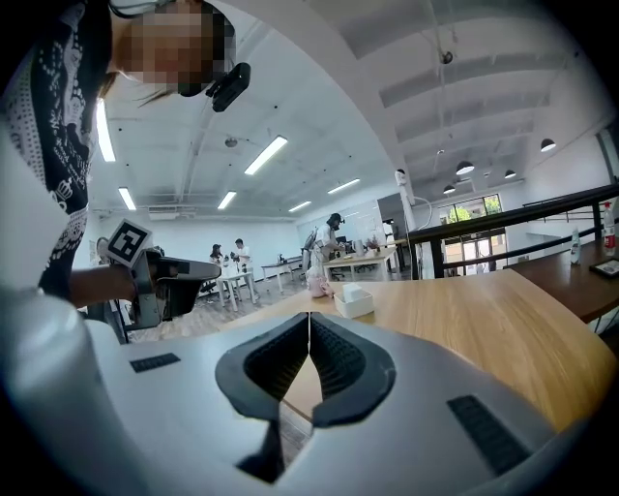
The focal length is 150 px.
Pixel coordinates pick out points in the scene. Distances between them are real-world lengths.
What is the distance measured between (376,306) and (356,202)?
17.815ft

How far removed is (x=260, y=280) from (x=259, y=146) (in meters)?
4.648

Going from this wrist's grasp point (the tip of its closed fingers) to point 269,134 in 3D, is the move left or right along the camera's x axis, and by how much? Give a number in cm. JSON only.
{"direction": "left", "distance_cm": 87.9}

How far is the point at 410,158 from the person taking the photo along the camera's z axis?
3.891 m

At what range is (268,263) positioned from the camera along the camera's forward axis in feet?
19.496

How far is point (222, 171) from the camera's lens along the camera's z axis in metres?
3.533

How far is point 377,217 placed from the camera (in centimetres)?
499.6

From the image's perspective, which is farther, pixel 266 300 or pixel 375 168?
pixel 375 168

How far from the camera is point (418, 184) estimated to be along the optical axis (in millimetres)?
5023

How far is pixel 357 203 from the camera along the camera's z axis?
5.395 meters

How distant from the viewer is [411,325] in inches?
13.91

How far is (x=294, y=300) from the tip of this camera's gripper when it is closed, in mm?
772

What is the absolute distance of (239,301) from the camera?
348.8cm

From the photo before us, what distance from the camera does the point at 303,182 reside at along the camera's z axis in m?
5.488

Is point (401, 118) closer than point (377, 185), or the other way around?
point (401, 118)

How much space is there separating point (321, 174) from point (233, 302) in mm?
4954

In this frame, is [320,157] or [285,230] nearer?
[320,157]

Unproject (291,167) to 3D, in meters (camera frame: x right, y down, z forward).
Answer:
(-0.580, -2.408, 4.285)

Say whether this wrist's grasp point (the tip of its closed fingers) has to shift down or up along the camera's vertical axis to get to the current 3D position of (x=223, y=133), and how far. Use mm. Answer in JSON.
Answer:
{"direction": "up", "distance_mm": 2249}

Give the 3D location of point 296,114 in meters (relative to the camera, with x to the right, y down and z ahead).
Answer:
(-0.270, -2.557, 2.350)

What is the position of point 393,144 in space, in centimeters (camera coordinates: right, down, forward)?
(108.8, -129.5, 155.5)

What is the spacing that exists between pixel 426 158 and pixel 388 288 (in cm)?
564.1

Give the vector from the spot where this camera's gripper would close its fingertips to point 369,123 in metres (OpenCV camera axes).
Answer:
(0.611, -1.266, 1.068)

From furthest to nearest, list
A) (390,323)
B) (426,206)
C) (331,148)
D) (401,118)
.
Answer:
(426,206)
(331,148)
(401,118)
(390,323)

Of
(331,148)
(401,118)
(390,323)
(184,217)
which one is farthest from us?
(184,217)

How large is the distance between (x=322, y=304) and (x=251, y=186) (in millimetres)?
5216

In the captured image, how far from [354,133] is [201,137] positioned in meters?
3.473
